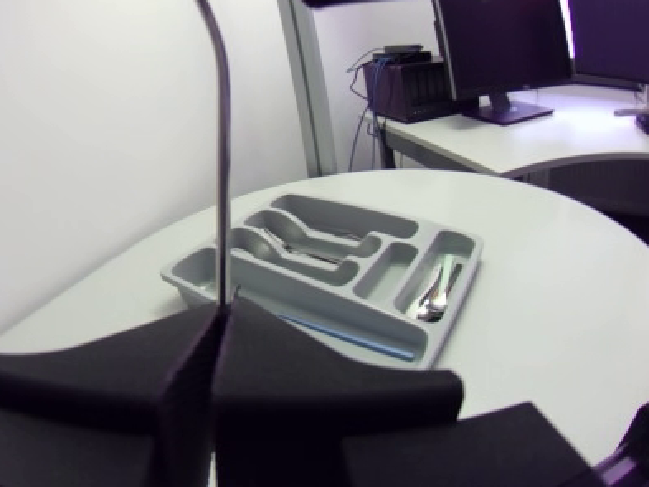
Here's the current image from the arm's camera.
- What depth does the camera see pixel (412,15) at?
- 166.7 cm from the camera.
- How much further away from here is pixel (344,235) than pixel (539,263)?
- Pixel (344,235) is 12.8 cm farther back.
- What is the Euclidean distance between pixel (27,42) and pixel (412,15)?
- Looks like 180.4 cm.
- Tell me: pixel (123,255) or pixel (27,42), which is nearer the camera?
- Looks like pixel (27,42).
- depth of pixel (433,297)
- Looks like 44.3 cm.
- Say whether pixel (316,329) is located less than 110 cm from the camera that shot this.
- Yes
